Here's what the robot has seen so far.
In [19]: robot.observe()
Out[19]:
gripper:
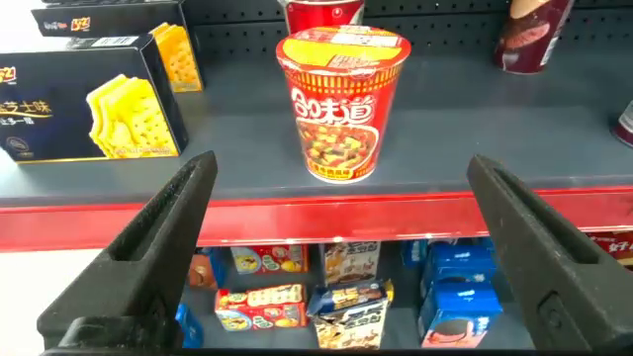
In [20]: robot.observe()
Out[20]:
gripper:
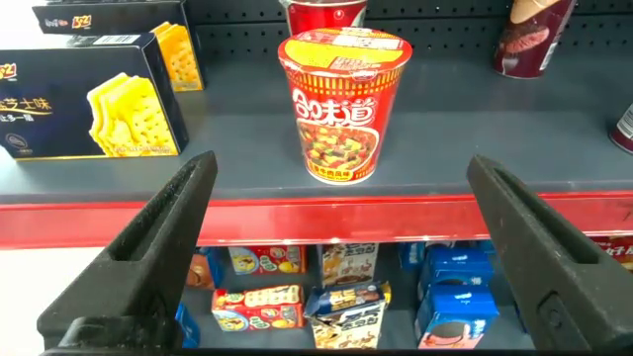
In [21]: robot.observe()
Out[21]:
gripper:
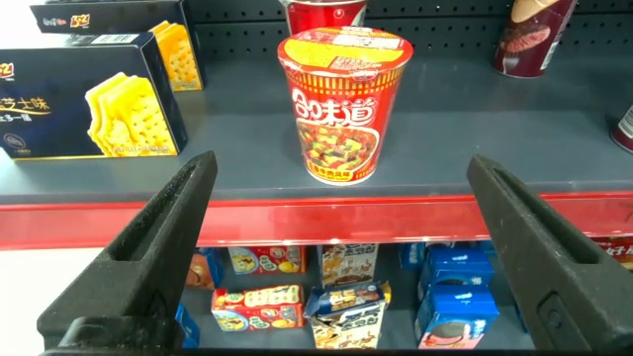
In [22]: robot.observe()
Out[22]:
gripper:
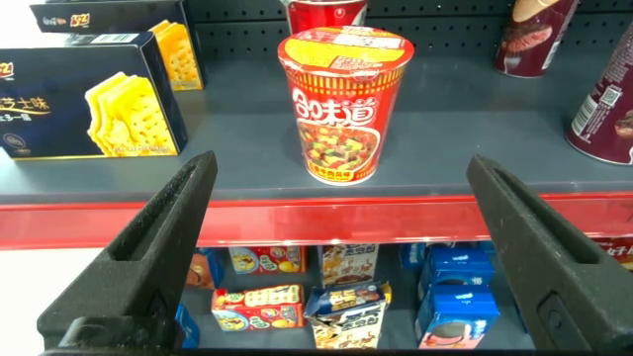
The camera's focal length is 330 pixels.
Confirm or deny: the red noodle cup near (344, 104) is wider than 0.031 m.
Yes

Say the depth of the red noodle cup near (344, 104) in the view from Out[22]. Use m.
0.201

